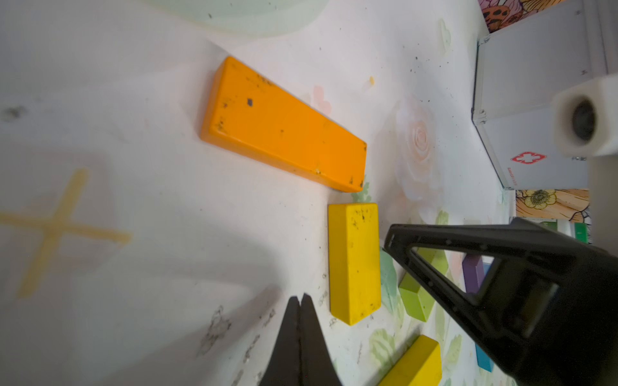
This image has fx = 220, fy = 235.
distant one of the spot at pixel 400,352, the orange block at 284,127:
the spot at pixel 400,352
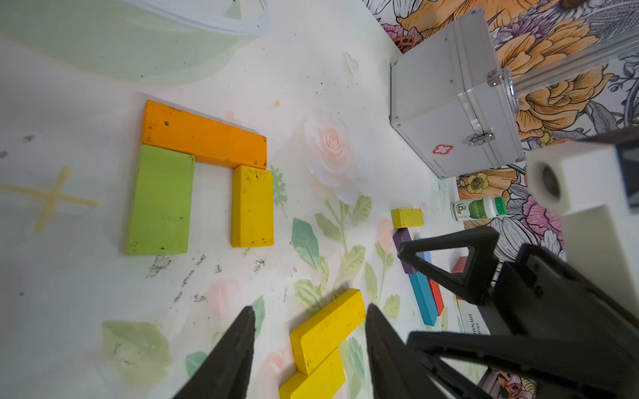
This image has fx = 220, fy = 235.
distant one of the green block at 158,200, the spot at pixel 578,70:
the spot at pixel 578,70
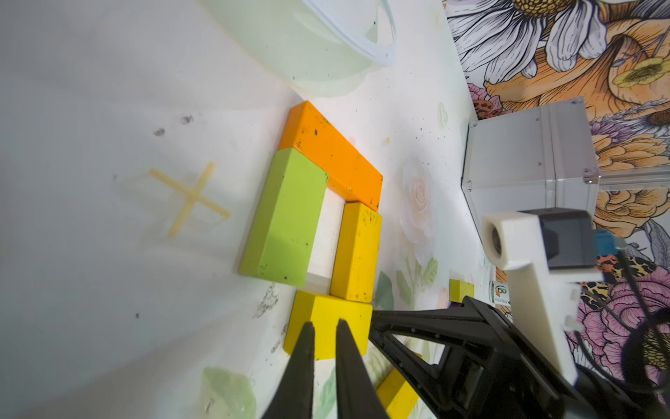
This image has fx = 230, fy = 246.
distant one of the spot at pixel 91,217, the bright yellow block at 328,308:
the bright yellow block at 328,308
